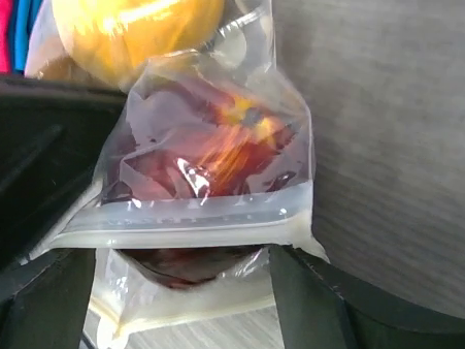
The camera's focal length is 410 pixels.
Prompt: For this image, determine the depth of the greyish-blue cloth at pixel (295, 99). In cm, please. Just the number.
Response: no greyish-blue cloth visible

Prompt: Where in the image do you see any zip strip, and how far from the camera (in cm)?
Response: (186, 221), 10.7 cm

